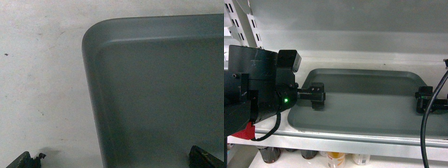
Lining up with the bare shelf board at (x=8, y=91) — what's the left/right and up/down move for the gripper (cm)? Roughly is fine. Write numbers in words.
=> Left by six centimetres and up by two centimetres
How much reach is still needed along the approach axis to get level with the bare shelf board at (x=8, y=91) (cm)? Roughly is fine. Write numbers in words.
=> Four centimetres
